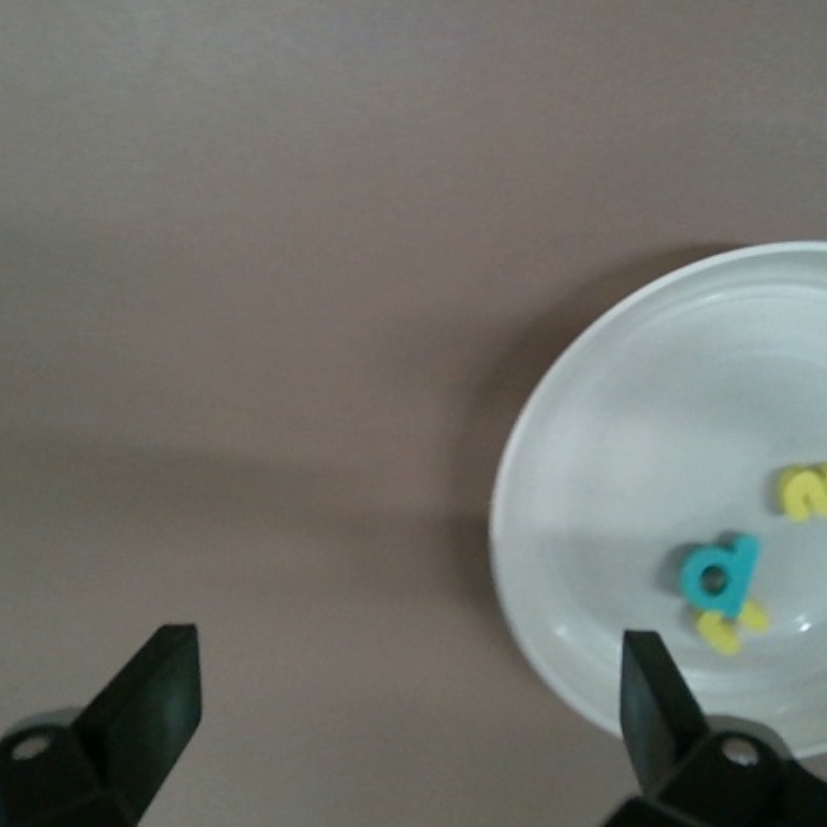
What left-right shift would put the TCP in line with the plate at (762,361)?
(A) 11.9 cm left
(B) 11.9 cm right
B
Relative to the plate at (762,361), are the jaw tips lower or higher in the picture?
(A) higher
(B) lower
B
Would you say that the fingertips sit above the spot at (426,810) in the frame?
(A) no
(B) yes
B
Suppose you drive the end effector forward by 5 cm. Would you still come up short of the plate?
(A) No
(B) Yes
B
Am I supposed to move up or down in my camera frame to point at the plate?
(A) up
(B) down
A
